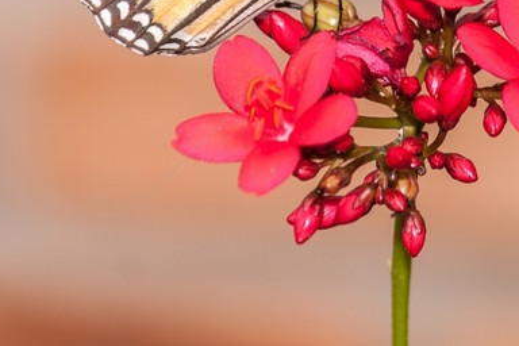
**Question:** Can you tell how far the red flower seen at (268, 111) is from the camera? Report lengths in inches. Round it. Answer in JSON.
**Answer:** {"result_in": 7}

